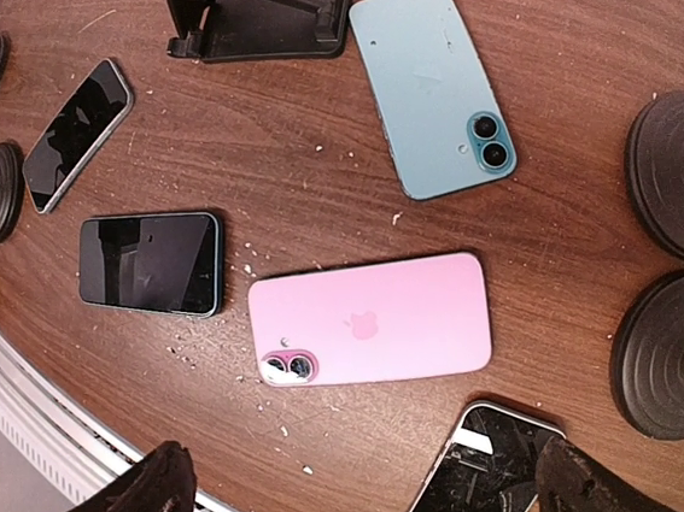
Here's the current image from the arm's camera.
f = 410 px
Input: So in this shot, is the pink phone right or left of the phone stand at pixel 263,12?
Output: right
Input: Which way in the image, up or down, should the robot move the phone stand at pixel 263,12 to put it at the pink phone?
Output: down
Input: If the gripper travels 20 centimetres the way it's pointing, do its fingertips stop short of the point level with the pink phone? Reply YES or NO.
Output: NO
